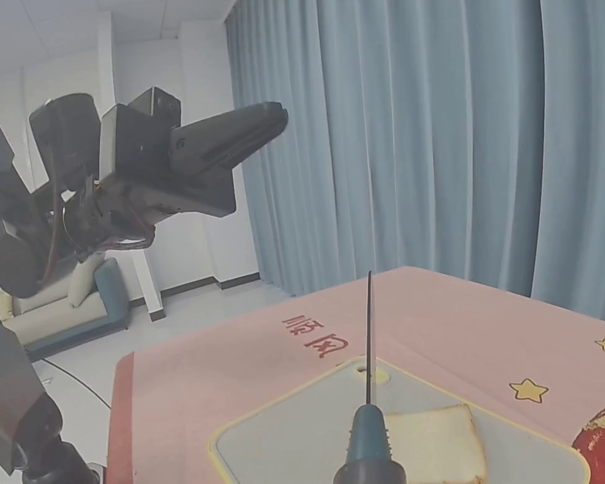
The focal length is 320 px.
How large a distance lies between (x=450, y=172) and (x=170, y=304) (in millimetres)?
3147

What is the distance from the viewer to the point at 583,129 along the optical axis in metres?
0.663

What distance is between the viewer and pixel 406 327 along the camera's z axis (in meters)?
0.399

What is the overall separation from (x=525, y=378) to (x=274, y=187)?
253.4 cm

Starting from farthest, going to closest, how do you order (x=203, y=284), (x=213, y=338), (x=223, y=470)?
1. (x=203, y=284)
2. (x=213, y=338)
3. (x=223, y=470)

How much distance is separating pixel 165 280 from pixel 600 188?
3.696m

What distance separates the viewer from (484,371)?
0.889 feet

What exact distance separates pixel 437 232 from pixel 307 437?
1.128 metres

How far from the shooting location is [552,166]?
721mm

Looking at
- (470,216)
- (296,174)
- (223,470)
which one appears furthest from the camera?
(296,174)

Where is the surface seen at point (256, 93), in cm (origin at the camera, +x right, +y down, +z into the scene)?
(-39.9, -122.3, 268.0)

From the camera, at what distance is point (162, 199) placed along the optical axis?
8.13 inches

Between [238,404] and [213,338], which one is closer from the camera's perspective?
[238,404]

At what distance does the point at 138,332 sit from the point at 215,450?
2997mm

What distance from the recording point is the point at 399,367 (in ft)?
1.016

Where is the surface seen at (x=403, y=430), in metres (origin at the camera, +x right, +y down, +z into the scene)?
(0.073, 0.140, 0.204)

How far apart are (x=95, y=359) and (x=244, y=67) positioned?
9.022ft

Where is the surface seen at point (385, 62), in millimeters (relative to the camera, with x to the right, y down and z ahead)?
(322, -797, 1341)

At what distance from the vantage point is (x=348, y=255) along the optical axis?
182.8cm

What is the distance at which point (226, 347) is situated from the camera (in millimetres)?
436

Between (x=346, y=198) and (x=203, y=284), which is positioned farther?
(x=203, y=284)

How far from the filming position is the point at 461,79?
1000mm

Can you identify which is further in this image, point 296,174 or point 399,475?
point 296,174
